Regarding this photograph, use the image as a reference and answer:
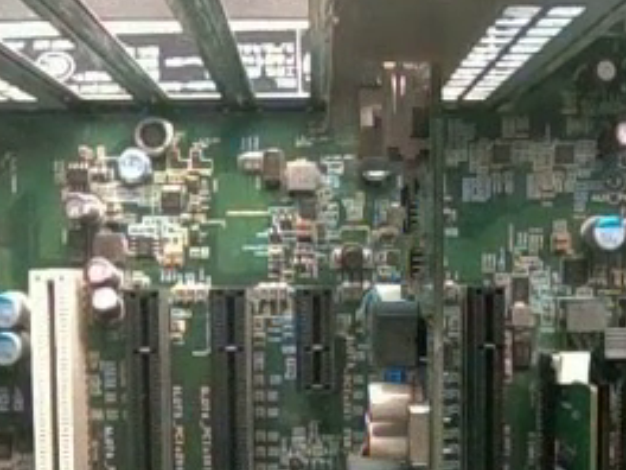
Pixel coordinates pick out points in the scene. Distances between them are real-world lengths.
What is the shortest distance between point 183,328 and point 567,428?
94mm

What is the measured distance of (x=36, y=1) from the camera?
137 millimetres

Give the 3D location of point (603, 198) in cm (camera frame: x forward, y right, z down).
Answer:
(22.9, 7.2, -0.9)

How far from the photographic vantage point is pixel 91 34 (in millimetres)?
160

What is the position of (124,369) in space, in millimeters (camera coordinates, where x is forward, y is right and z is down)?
(228, -46, 33)

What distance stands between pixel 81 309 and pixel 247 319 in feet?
0.130

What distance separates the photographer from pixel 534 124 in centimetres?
23.0

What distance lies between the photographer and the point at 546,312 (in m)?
0.229

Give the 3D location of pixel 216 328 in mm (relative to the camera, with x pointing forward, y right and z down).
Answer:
(224, -23, 23)

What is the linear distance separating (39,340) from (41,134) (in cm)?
5.0

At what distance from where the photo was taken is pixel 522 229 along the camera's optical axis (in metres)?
0.229

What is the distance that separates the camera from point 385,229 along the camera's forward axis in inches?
9.03

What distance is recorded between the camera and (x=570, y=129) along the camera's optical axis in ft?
0.754

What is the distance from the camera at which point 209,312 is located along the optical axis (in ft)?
0.739

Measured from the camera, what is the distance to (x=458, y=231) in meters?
0.230
